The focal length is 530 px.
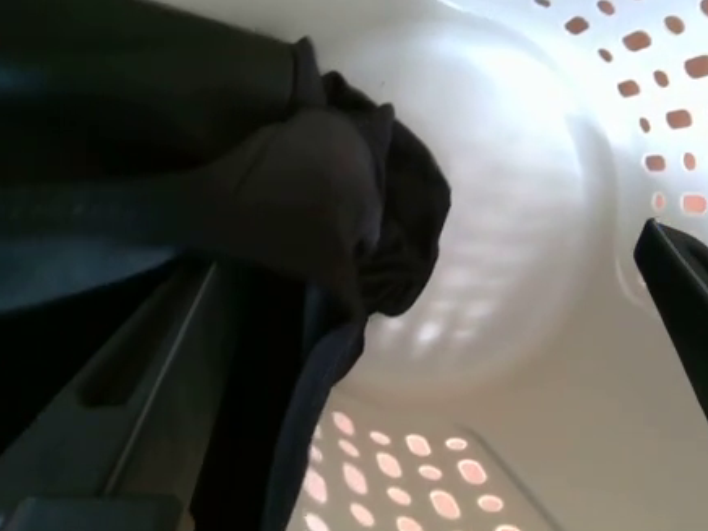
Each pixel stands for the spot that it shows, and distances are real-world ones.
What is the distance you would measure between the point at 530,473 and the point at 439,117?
0.282 m

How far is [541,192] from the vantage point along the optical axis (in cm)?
43.6

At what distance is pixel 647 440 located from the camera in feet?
1.056

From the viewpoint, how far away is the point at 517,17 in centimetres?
36.3

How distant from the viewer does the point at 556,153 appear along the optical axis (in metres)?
0.425

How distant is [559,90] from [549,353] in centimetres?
21.4

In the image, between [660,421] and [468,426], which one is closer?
[660,421]

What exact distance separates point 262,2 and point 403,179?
0.170 metres

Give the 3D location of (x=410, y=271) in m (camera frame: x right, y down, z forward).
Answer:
(0.047, 0.006, 0.428)

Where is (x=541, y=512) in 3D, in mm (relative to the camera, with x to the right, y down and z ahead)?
(117, 154, 315)

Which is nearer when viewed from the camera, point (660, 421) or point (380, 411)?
point (660, 421)

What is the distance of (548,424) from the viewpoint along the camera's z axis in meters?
0.378

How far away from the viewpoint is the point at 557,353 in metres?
0.419

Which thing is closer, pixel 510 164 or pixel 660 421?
pixel 660 421

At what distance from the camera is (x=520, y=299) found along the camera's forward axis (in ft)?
1.457

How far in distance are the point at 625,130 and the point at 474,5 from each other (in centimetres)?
15.1

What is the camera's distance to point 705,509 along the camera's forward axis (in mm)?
270

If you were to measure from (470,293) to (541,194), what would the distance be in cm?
10.5

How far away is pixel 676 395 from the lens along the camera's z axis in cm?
33.1

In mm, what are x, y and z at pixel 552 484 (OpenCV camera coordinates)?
(133, 147, 337)
